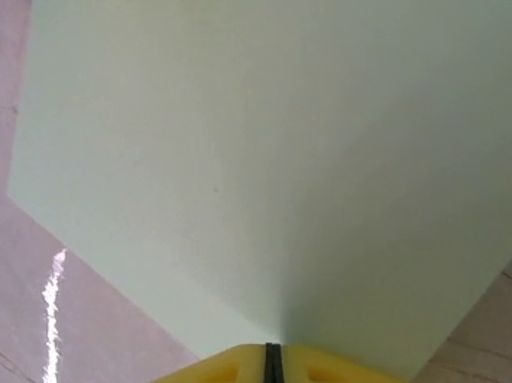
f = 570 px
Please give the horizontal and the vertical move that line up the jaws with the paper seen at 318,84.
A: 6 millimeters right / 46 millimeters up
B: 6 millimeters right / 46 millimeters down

A

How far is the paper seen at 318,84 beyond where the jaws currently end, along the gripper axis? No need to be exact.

11 millimeters.

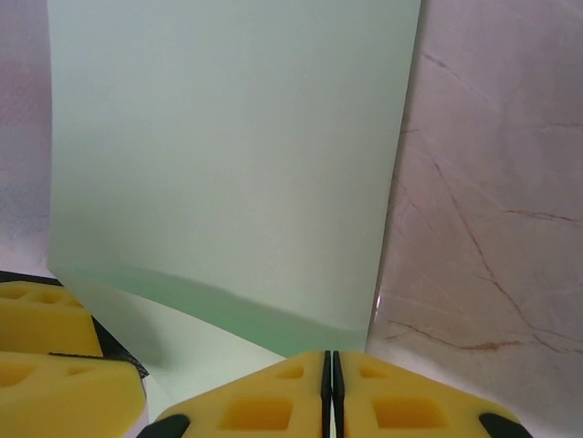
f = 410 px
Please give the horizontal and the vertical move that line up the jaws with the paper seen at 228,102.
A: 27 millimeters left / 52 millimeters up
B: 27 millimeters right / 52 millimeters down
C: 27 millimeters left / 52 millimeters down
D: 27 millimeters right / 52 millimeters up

A

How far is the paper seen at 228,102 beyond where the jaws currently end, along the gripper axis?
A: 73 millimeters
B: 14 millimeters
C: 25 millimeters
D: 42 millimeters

D

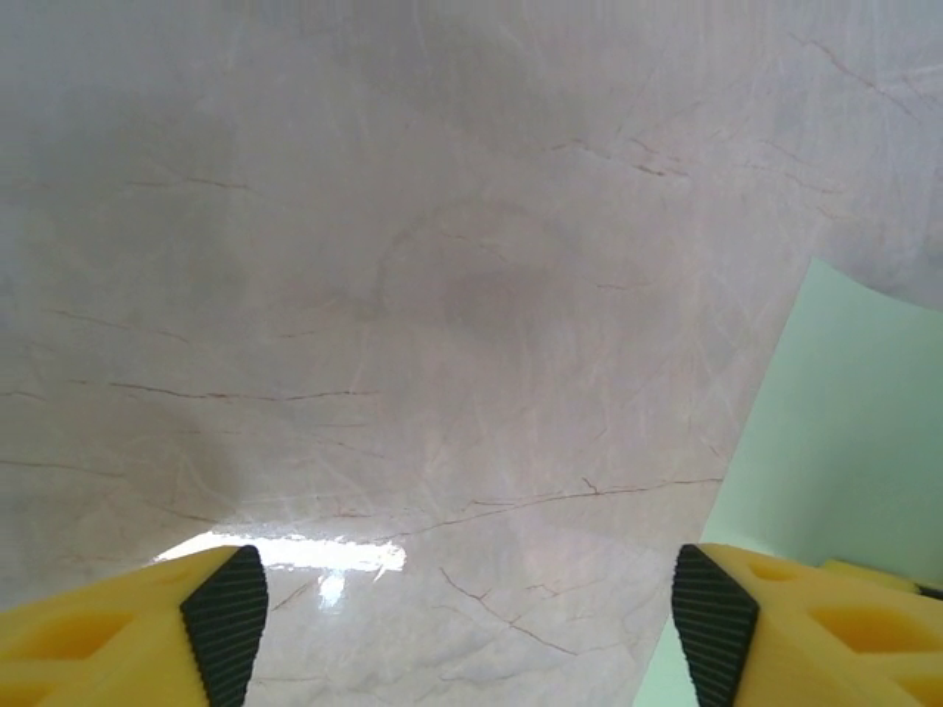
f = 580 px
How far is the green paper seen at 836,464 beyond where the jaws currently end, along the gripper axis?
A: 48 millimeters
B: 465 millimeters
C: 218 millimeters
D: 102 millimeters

D

